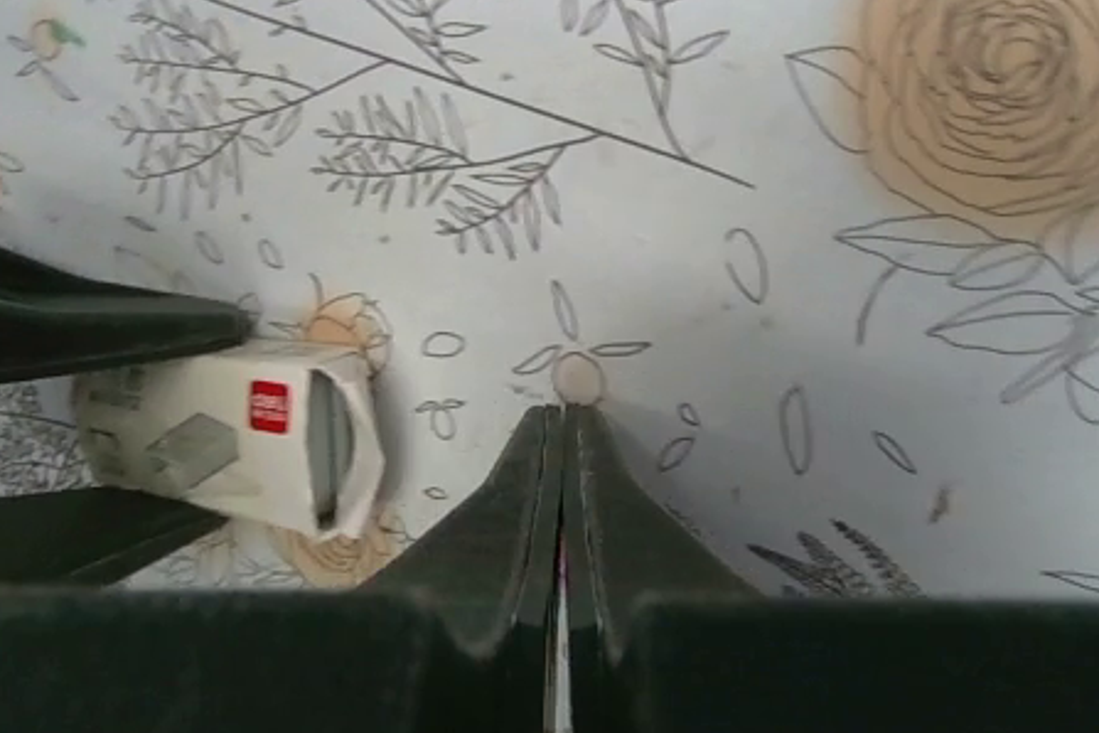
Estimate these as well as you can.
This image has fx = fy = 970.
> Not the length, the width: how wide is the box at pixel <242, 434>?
0.029 m
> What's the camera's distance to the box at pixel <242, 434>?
0.163 m
